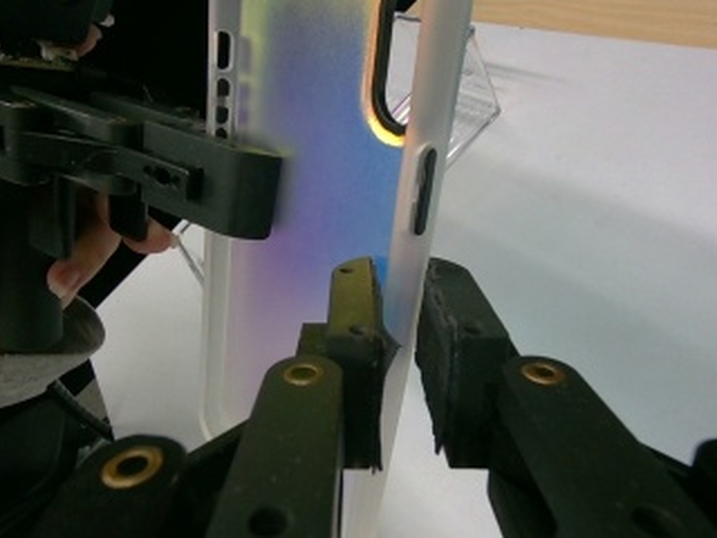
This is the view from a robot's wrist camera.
**Depth ordering question: the spot at (68, 281) in front of the case near (330, 169) relative to the camera?**
nope

**camera distance: the spot at (28, 122) less than the spot at (561, 160)?**
yep

**Guess how far the spot at (599, 187) is from the lens. [centimetres] Number only.**
30.0

**Work out how far the spot at (104, 397) is from the camera's viewpoint. [centimetres] Number only.**
44.1

**Tell which is farther away: the spot at (684, 79) or the spot at (16, 341).**
spot at (684, 79)

**I want to know how far the spot at (16, 341) is from the spot at (104, 397). [centimetres] Number only.**
27.4

**Determine the distance from the spot at (599, 187) to the case near (330, 169). [centimetres] Number only.**
24.0

